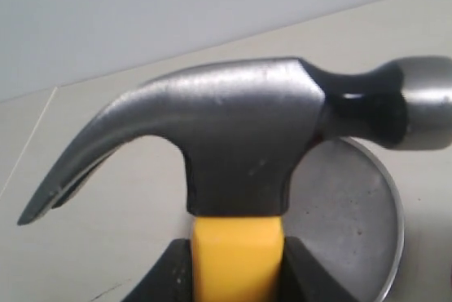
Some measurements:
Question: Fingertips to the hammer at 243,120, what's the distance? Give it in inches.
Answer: 2.2 inches

